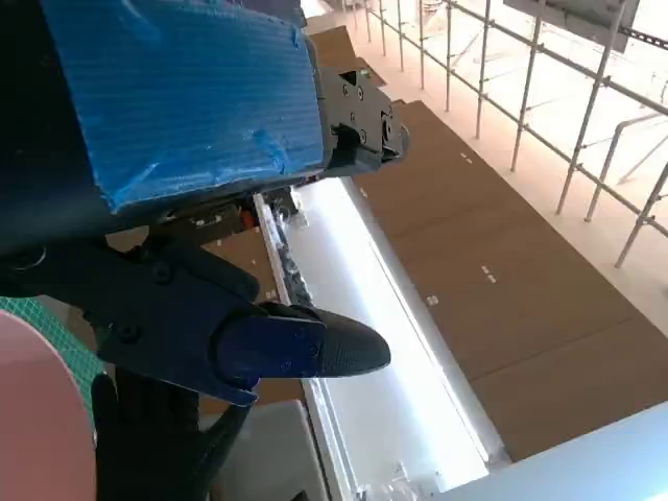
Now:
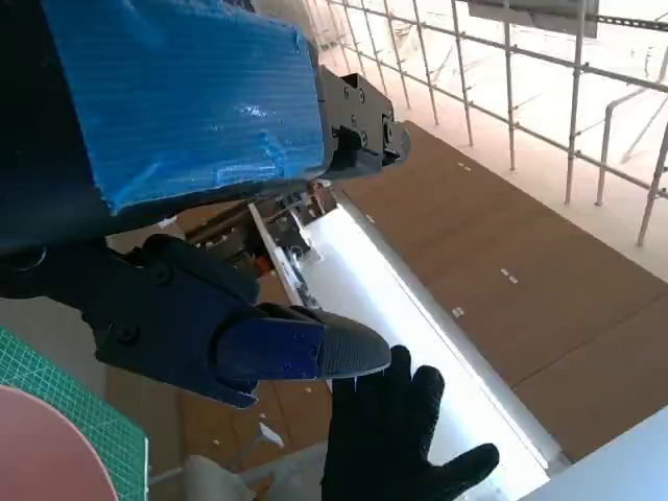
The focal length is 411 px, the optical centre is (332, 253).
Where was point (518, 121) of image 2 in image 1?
[528, 123]
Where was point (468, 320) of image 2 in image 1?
[440, 310]
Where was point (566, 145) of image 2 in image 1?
[569, 156]
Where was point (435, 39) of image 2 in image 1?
[463, 22]
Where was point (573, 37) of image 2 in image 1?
[601, 47]
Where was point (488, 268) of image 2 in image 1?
[470, 263]
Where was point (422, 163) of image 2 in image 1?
[425, 147]
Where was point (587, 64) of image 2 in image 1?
[608, 77]
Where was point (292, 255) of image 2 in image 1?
[279, 215]
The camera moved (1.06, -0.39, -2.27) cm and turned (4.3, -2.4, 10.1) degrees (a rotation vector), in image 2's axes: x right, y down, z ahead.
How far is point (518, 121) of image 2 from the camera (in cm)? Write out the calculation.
Same point in image 1: (528, 123)
Lens distortion: small
Without the rotation = (528, 123) rotated by (-4.3, 2.4, -10.1) degrees = (521, 120)
Shift in x = 521 − 518 = 3 px, too small to triangulate
Depth by eye ≈ 328.3 cm
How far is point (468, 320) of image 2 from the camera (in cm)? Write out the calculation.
Same point in image 1: (440, 310)
Lens distortion: small
Without the rotation = (440, 310) rotated by (-4.3, 2.4, -10.1) degrees = (471, 321)
Shift in x = 471 − 468 = 3 px, too small to triangulate
Depth by eye ≈ 226.5 cm
